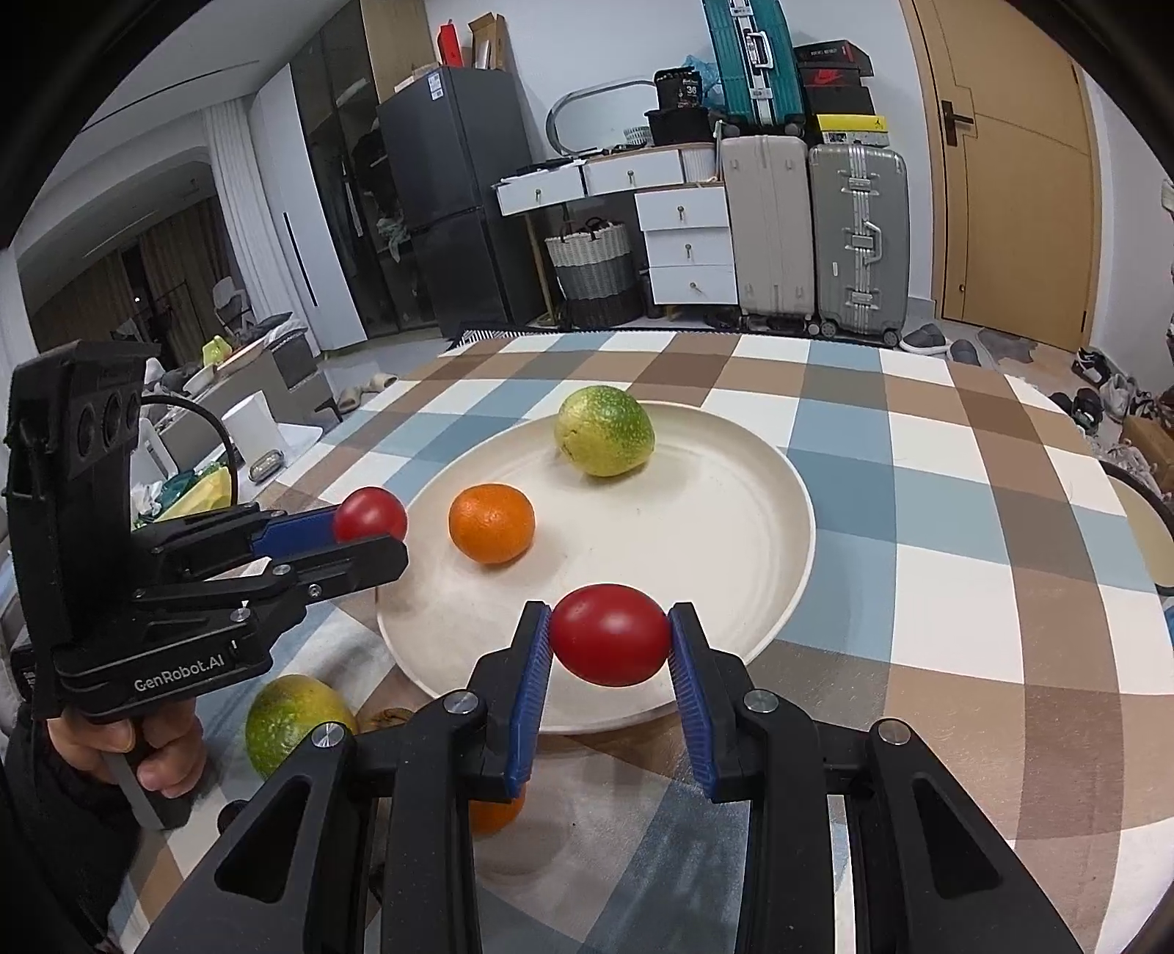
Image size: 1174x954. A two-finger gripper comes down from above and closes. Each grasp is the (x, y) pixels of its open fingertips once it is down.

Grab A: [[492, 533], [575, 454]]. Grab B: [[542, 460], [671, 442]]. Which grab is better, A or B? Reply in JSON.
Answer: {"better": "B", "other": "finger_hits_object"}

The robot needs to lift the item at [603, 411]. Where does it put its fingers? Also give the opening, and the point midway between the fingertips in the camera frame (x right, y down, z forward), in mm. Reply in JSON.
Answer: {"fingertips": [[554, 478], [659, 420]], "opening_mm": 71, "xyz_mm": [1, -33, 241]}

